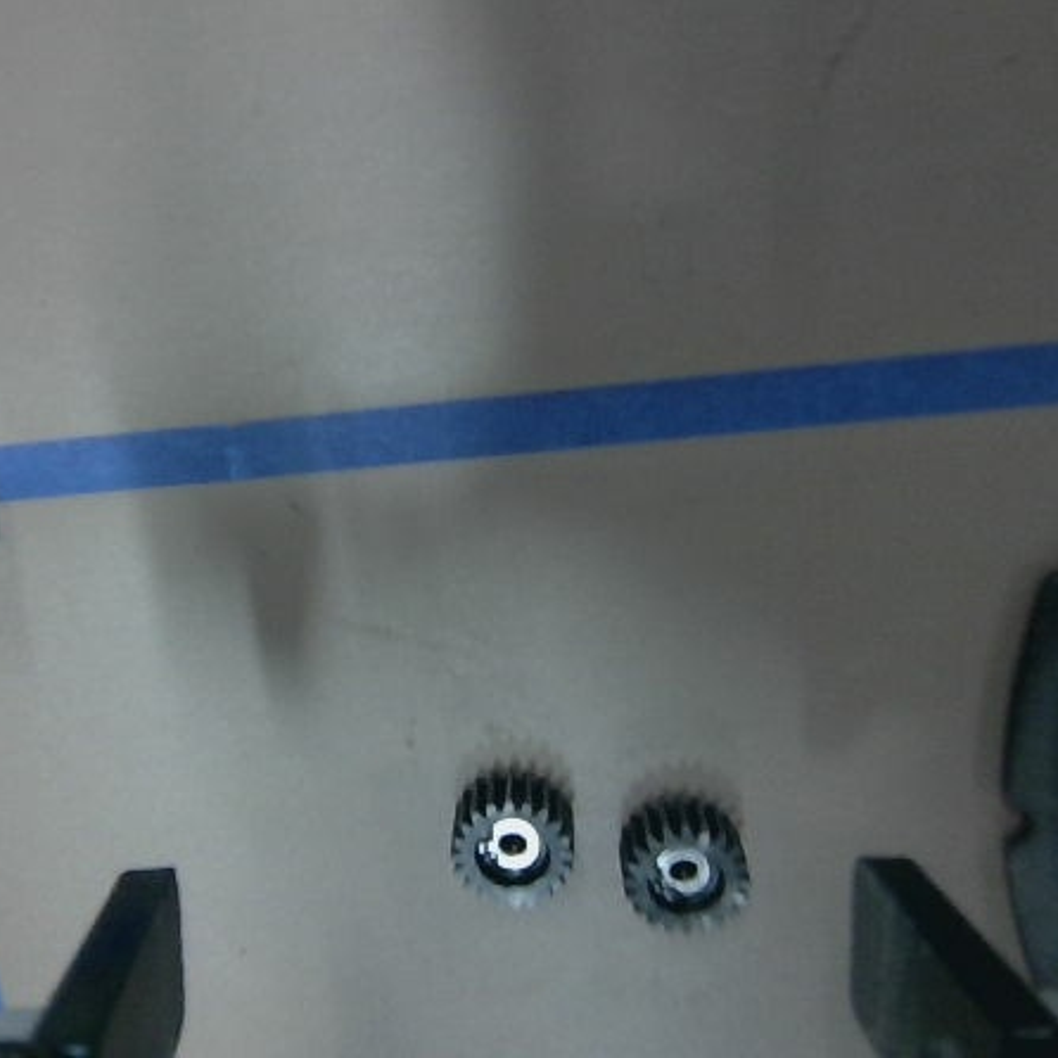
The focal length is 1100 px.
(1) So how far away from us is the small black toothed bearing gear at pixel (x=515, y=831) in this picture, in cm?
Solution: It's 20.8 centimeters away.
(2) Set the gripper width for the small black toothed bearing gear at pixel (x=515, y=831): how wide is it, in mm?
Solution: It's about 23 millimeters across.
